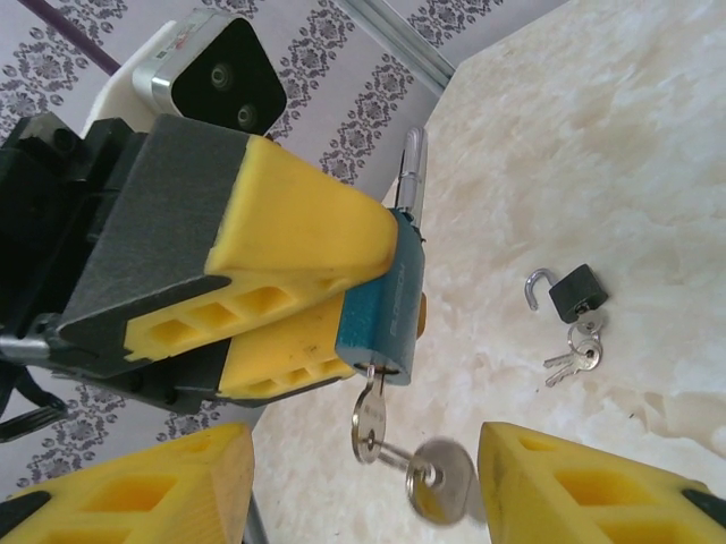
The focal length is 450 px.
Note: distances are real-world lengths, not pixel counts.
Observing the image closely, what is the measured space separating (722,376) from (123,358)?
9.91 inches

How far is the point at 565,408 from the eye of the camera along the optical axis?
0.267 meters

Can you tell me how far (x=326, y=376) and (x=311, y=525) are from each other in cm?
34.5

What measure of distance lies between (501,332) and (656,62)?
0.250 meters

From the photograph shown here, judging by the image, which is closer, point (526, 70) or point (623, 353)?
point (623, 353)

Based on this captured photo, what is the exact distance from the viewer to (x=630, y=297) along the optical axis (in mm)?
269

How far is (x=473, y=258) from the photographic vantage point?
423mm

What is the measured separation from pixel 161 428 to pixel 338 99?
1.950ft

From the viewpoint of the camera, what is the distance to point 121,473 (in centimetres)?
7.0

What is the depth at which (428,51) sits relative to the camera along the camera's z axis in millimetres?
759

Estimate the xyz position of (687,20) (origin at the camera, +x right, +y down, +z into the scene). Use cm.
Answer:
(25.6, -20.2, 34.9)

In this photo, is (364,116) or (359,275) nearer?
(359,275)

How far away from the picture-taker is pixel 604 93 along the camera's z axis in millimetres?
389

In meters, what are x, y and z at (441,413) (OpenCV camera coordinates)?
(0.062, 0.108, 0.351)

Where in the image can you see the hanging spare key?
[445, 482]

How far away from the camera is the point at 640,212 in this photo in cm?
29.4

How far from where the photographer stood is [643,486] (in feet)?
0.213
